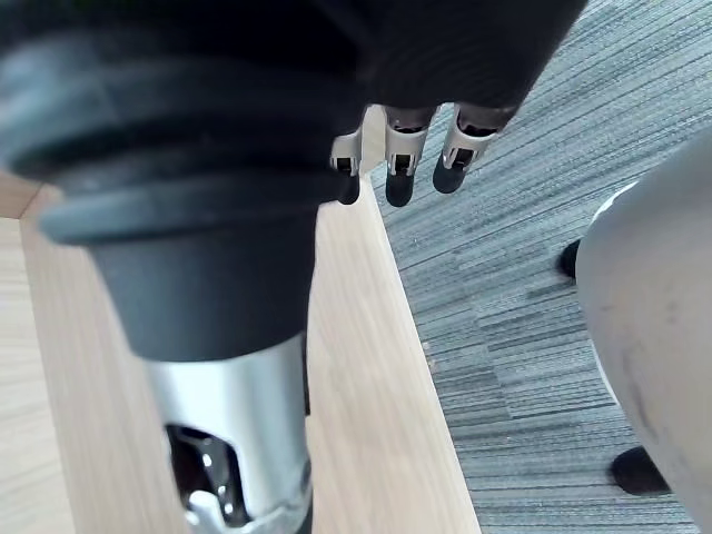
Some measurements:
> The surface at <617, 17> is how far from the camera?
I'd say 19.0 in.
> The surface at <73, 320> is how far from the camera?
I'd say 16.6 in.
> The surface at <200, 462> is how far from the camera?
I'd say 2.4 in.
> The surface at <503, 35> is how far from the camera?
I'd say 2.5 in.
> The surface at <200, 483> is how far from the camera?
I'd say 2.4 in.
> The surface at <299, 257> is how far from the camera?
I'd say 2.6 in.
